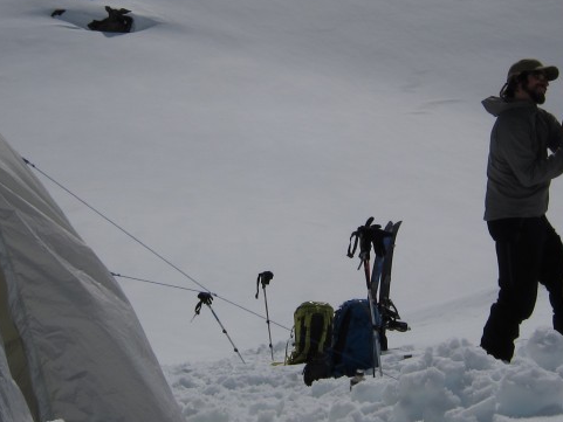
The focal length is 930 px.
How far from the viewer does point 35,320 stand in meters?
3.58

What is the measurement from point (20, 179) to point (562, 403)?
2323 mm

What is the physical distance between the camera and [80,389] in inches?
140

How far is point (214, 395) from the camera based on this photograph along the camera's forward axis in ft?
17.9

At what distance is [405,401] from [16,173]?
1852mm

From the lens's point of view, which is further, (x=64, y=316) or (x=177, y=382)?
(x=177, y=382)

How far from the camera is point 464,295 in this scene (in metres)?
9.06

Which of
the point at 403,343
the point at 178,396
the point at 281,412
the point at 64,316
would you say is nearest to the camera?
the point at 64,316

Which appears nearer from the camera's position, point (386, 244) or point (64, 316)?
point (64, 316)

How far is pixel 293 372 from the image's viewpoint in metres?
5.75

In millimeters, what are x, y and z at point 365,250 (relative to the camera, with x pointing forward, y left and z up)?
(5585, -503, -235)

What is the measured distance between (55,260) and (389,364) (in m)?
2.54

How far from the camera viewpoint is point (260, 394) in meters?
5.22

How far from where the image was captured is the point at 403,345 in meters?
6.80

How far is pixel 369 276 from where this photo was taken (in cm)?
565

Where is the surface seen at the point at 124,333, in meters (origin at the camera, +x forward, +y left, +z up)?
(3.78, 0.63, -0.49)

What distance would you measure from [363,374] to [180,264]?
563 centimetres

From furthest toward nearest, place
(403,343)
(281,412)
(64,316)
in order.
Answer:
(403,343), (281,412), (64,316)

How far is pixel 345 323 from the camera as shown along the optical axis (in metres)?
5.51

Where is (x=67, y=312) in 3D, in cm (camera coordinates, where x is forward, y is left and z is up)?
(366, 84, -40)

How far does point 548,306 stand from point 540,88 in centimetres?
385

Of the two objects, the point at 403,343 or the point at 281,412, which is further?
the point at 403,343

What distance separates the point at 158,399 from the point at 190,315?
17.9 feet
